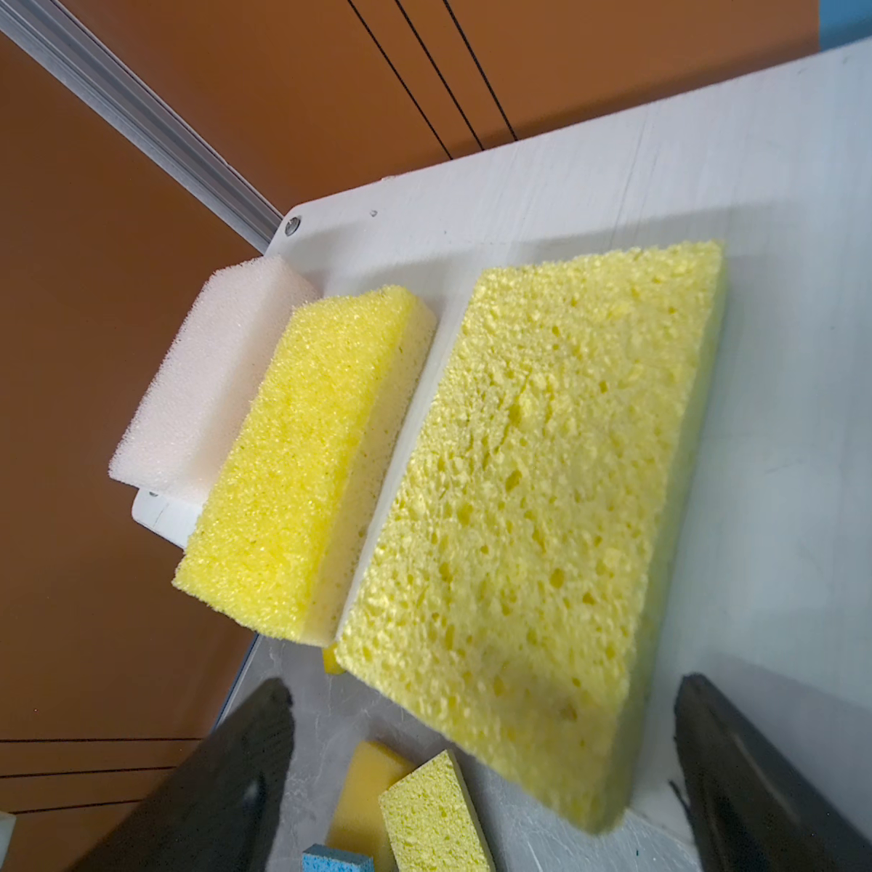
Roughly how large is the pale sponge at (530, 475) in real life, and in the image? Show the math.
True size: about 12.0 cm
Edge pixels: (476, 755), (572, 260)
Apparent size = sqrt((572 - 476)^2 + (755 - 260)^2) = 504 px
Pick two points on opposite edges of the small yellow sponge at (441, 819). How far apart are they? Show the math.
True size: about 8.0 cm
Edge pixels: (390, 838), (473, 808)
Apparent size = sqrt((473 - 390)^2 + (838 - 808)^2) = 88 px
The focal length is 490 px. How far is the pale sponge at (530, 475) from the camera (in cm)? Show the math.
Depth = focal length * true size / apparent size = 490 * 12.0 / 504 = 11.7 cm
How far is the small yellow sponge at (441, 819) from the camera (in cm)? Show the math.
Depth = focal length * true size / apparent size = 490 * 8.0 / 88 = 44.5 cm
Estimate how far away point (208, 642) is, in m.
0.69
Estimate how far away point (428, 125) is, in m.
0.42
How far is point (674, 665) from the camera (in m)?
0.10
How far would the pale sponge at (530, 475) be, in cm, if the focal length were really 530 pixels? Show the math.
Depth = focal length * true size / apparent size = 530 * 12.0 / 504 = 12.6 cm
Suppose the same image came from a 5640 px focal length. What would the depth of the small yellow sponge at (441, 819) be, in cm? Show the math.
Depth = focal length * true size / apparent size = 5640 * 8.0 / 88 = 512.7 cm
